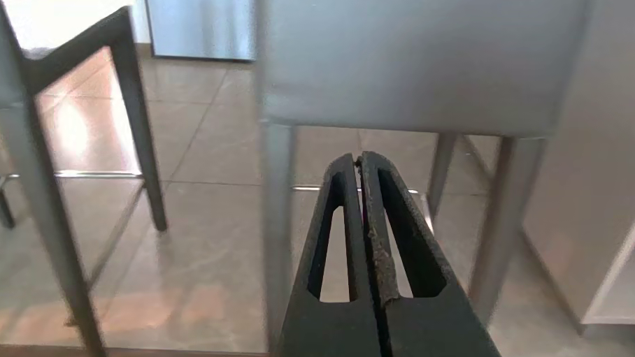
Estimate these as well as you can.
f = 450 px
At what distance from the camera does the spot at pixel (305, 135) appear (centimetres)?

It's about 171.0 centimetres away.

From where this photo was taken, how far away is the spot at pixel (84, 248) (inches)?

About 44.5 inches from the camera.

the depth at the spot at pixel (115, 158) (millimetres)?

I'd say 1496 millimetres.

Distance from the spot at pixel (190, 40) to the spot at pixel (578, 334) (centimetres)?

They're about 207.3 centimetres apart.

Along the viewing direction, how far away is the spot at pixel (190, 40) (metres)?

It's roughly 2.292 metres from the lens.

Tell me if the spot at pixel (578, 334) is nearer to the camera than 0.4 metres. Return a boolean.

false

